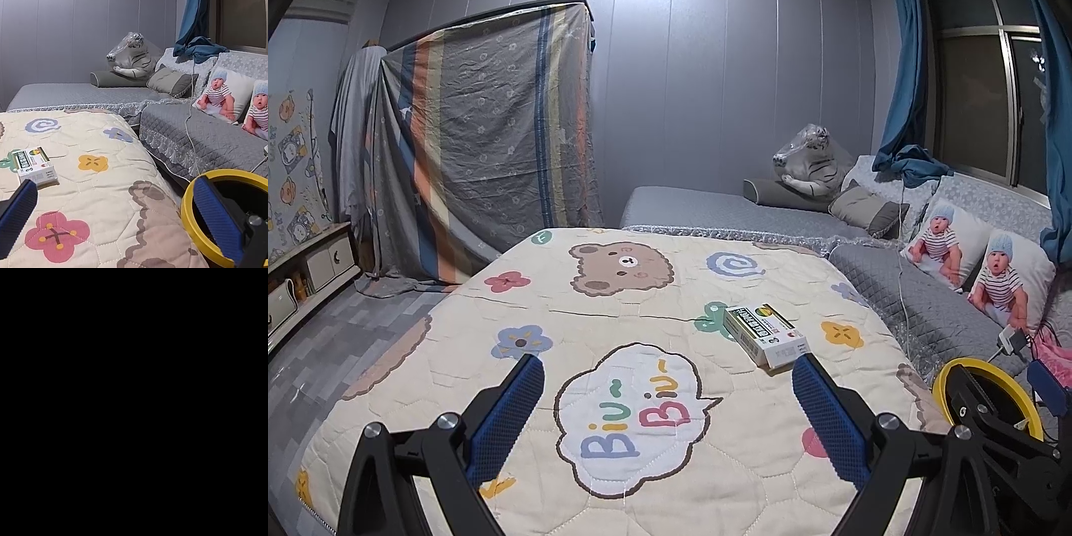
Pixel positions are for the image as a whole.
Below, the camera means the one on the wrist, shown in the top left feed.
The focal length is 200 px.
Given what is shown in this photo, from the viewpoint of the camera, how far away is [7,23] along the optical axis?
1.469 metres

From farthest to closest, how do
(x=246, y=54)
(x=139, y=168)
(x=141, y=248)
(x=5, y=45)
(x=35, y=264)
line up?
(x=5, y=45) > (x=246, y=54) > (x=139, y=168) > (x=141, y=248) > (x=35, y=264)

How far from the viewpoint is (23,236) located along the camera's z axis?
196 mm

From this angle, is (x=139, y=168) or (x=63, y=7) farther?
(x=63, y=7)

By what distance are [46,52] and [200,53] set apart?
5.146ft

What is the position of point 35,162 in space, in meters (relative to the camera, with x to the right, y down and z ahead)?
(-0.180, 0.054, 0.325)

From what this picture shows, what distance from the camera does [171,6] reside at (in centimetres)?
221.3

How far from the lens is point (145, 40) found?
78.97 inches

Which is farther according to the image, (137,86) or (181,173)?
(137,86)

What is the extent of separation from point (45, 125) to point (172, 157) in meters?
0.738

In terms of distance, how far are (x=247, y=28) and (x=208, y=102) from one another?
113.1cm

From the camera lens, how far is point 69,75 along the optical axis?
201.7 centimetres

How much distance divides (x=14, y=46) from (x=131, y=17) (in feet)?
4.573

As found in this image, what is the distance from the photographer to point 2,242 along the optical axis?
5.9cm

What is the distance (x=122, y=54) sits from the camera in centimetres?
193.5

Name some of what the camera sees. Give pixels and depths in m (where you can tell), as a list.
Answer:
- grey quilted sofa (226,144): 0.816 m
- yellow-rimmed bin (242,211)
- plush tiger (131,58): 2.027 m

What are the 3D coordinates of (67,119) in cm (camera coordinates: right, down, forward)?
(-21.0, -4.7, 59.4)

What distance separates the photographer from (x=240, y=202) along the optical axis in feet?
1.368
